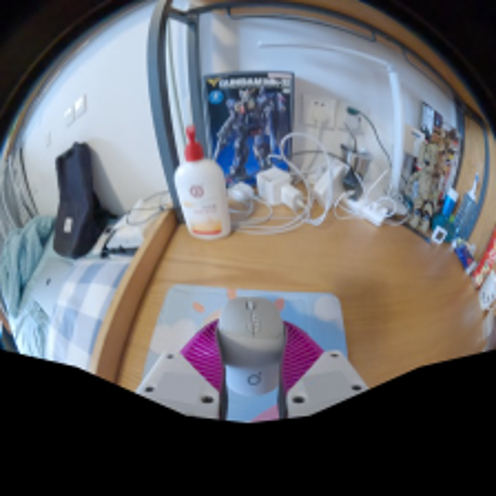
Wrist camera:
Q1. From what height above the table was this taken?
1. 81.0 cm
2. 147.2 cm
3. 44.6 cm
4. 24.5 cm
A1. 4

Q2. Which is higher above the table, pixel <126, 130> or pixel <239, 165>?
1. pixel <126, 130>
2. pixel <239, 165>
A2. 1

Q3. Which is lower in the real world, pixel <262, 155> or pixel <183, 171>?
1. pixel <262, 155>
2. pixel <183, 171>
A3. 1

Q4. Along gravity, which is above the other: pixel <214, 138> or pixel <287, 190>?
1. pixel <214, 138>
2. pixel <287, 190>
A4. 1

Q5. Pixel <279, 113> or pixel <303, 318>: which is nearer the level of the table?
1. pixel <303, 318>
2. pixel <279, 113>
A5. 1

